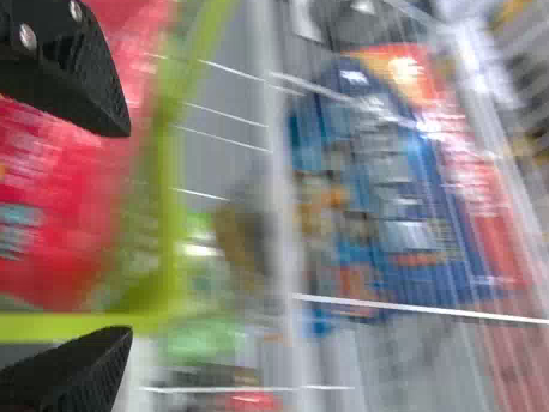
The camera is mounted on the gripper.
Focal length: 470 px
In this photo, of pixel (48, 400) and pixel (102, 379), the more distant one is pixel (102, 379).
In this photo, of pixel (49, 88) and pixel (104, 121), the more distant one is pixel (104, 121).
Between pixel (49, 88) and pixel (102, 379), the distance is nine centimetres.
